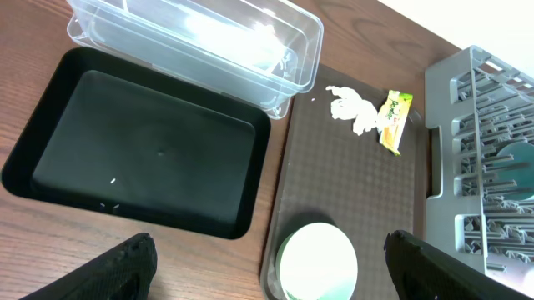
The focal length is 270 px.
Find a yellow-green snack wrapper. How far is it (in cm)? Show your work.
Location: (395, 108)
Edges: (386, 147), (398, 91)
Apparent span = √((398 − 386)² + (147 − 91)²) = 57 px
Actual span ≈ 11.4 cm
Distance = focal length × actual span / apparent span = 270 × 11.4 / 57 = 54.0 cm
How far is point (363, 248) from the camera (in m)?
0.445
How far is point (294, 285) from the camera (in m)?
0.376
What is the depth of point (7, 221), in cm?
29.3
